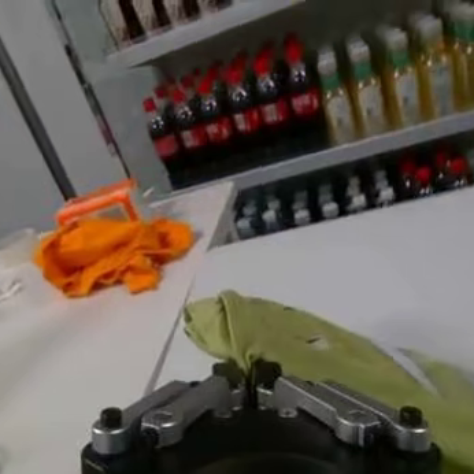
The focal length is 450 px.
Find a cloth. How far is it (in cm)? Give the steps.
Pixel: (100, 252)
Edges: (36, 261), (185, 250)
Size in the image = sqrt((185 - 36)**2 + (261 - 250)**2) = 149 px
Actual size ~ 23.6 cm
Distance = focal length * actual size / size in the image = 450 * 23.6 / 149 = 71.3 cm
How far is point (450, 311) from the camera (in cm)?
39.7
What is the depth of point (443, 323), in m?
0.388
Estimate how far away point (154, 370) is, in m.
0.471
